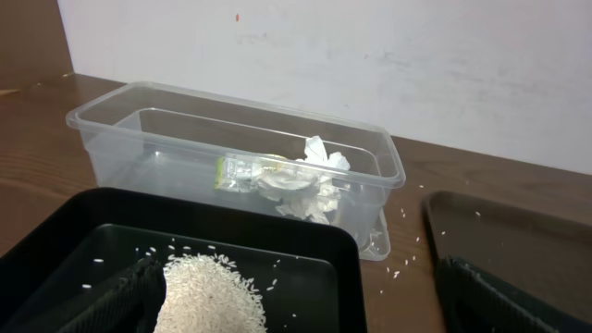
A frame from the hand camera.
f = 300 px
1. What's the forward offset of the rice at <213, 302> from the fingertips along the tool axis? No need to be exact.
10cm or so.
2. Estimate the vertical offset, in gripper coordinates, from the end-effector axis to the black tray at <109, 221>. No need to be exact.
Go 11cm down.
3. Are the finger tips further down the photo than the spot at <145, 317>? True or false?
False.
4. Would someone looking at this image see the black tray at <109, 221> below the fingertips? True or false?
False.
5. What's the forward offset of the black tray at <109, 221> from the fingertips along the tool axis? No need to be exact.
17cm or so.
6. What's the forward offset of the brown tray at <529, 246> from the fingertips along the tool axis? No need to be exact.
22cm or so.
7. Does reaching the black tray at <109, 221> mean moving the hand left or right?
left
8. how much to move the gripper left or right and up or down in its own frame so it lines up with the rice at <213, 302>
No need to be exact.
You'd move 7cm left and 14cm down.
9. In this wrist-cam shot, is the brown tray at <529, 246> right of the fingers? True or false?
True
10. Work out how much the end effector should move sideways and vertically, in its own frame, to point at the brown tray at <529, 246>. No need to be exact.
Shift 29cm right and 19cm down.
